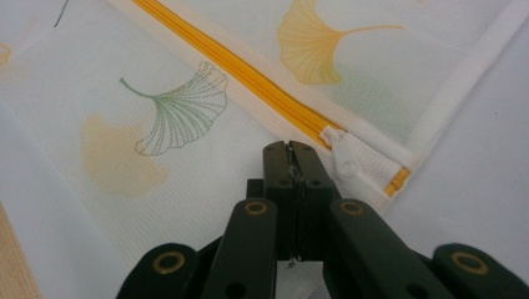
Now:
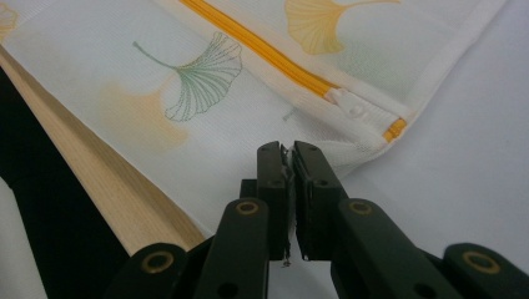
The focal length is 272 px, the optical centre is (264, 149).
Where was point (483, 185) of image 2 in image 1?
out of view
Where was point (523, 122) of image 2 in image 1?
out of view
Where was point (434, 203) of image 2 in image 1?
out of view
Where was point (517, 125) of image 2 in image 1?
out of view
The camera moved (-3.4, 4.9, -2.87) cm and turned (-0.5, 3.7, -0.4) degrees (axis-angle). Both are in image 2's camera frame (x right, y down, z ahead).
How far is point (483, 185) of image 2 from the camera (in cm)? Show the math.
In image 1: out of view, so can't triangulate
Estimated depth ≈ 11.9 cm
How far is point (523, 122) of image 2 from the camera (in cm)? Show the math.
In image 1: out of view, so can't triangulate
Estimated depth ≈ 12.8 cm
